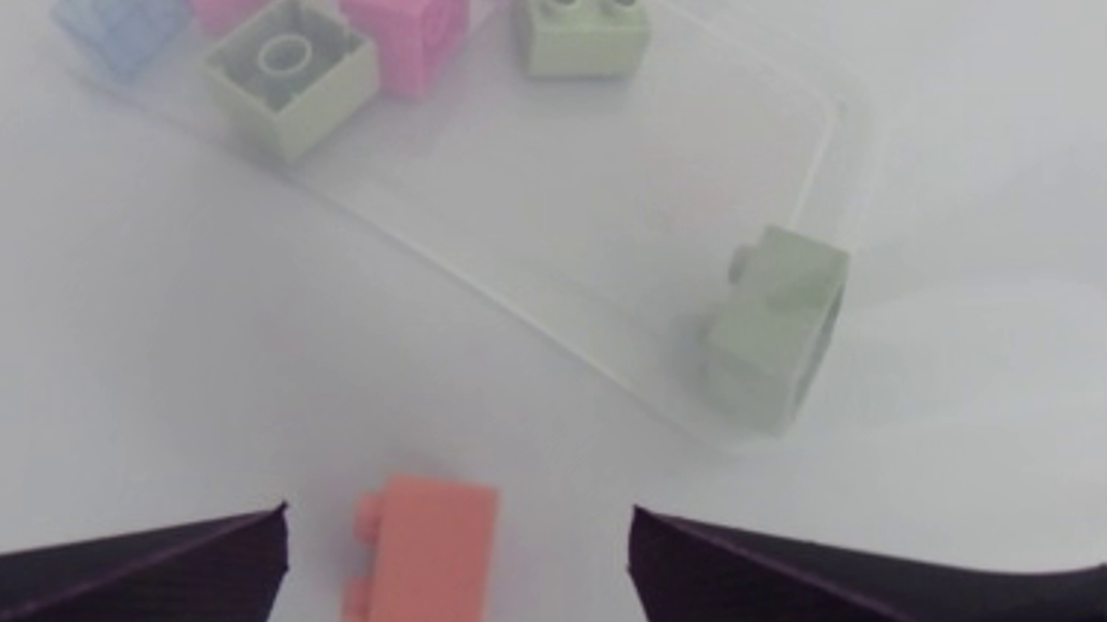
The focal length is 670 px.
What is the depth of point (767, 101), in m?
0.18
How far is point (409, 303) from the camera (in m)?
0.15
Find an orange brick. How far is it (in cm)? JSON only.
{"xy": [430, 573], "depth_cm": 10.4}
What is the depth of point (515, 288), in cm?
15.3
